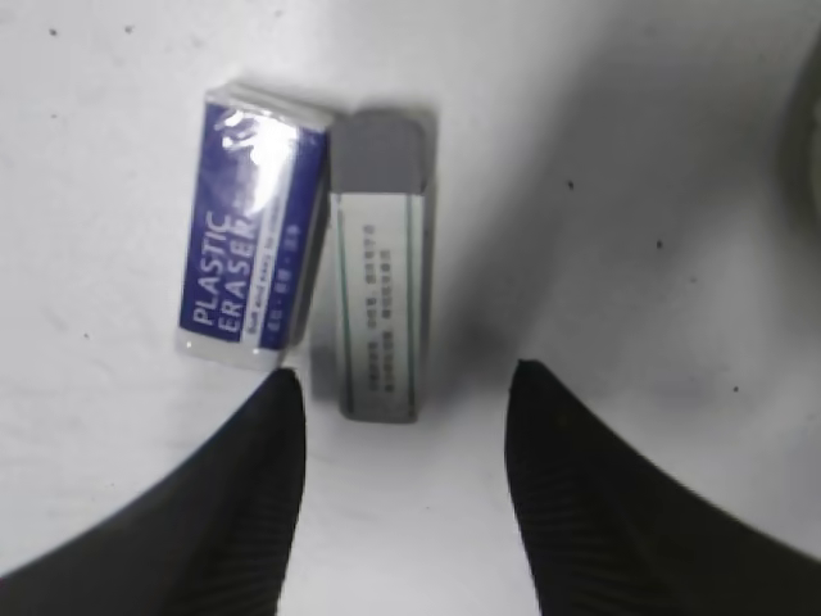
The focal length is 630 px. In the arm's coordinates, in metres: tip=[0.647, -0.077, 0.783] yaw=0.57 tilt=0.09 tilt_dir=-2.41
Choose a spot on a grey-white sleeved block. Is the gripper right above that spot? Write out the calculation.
Grey-white sleeved block: pixel (381, 297)
Where the gripper would land: (407, 416)
Offset right in the picture ≈ -0.004 m
Offset up in the picture ≈ 0.029 m
Picture right, in the arm's axes = (cos(yaw), sin(yaw)) = (cos(0.57), sin(0.57)) = (0.842, 0.540)
Picture up, in the arm's axes = (-sin(yaw), cos(yaw)) = (-0.540, 0.842)
Move = offset right × picture right + offset up × picture up = -0.004 × (0.842, 0.540) + 0.029 × (-0.540, 0.842) = (-0.019, 0.022) m
Target = tip + move = (0.647, -0.077) + (-0.019, 0.022) = (0.628, -0.055) m
Length of the move = √((-0.019)² + 0.022²) = 0.029 m
Lined up (within 0.02 m)? 0.029 ≥ 0.02, so no
